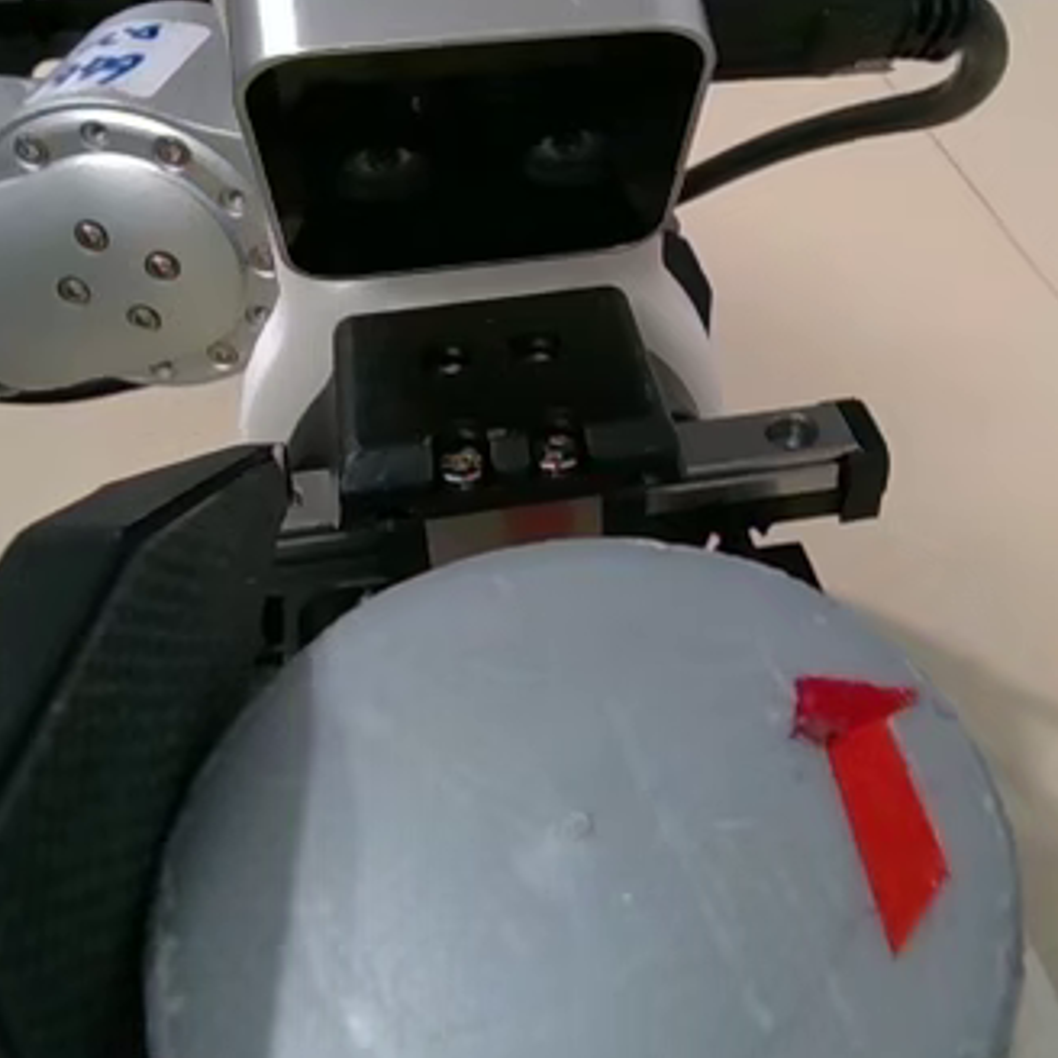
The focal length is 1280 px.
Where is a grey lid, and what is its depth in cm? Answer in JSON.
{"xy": [514, 885], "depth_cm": 6.8}
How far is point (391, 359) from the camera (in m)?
0.15
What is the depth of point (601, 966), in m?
0.07
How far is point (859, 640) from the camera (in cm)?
8.1
